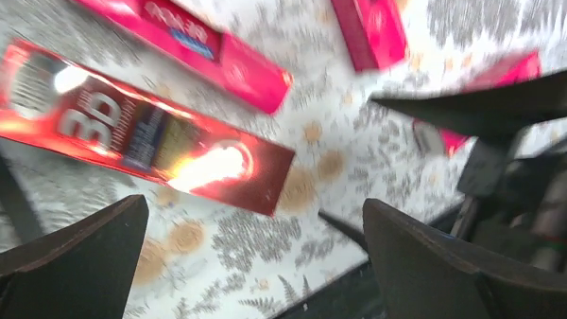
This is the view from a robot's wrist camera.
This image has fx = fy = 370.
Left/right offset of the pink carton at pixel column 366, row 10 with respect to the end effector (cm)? It comes to 9.0 centimeters to the right.
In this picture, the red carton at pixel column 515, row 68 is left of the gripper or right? Should be right.
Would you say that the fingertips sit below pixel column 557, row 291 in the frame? No.
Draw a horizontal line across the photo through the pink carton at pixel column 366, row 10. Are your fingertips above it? No.
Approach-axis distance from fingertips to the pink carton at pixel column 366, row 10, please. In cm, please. It's 20.7 centimeters.
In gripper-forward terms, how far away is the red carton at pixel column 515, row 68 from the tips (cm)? Estimated 24.7 centimeters.
